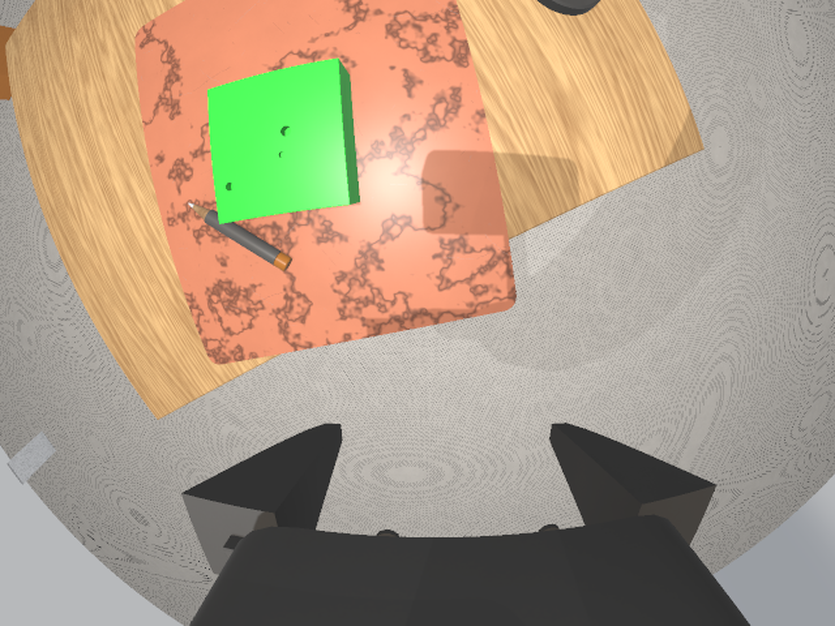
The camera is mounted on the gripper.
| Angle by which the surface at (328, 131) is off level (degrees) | 0 |
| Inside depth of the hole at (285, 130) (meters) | 0.01 |
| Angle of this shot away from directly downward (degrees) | 20 |
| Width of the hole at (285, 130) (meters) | 0.01 |
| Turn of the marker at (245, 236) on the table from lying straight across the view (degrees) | 33 |
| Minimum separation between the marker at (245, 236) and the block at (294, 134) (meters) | 0.01 |
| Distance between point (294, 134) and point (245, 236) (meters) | 0.13 |
